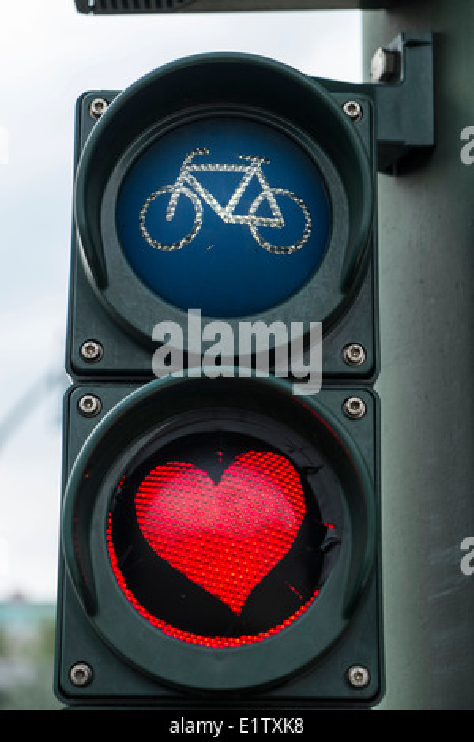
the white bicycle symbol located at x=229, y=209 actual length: 7.7 cm
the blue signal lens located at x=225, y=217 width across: 10.2 cm
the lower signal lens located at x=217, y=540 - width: 10.2 cm
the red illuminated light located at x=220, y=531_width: 9.6 cm
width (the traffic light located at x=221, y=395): 14.1 cm
